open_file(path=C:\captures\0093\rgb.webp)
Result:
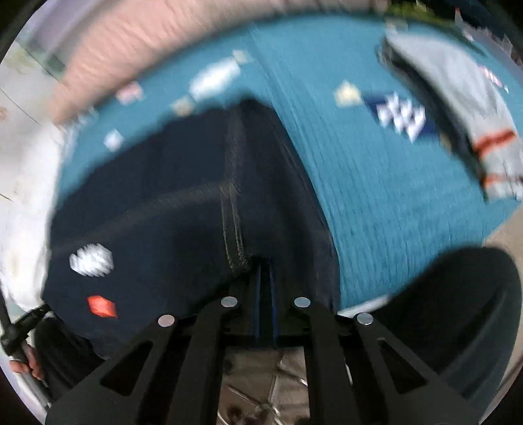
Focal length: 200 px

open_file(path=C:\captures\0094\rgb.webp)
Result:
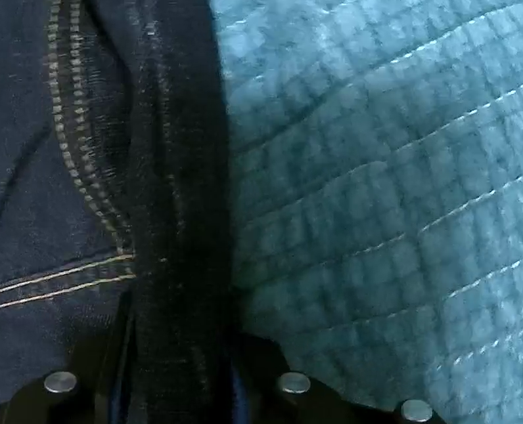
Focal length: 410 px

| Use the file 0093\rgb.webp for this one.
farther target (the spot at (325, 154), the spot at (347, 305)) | the spot at (325, 154) |
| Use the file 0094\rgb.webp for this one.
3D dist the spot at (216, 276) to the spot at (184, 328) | 0.6 inches |
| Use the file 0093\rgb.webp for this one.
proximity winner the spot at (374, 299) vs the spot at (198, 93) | the spot at (374, 299) |
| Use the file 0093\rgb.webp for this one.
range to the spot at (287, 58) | 10.3 inches |
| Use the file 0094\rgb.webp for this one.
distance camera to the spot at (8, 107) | 4.7 inches |
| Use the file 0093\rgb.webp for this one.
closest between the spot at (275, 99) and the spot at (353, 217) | the spot at (353, 217) |
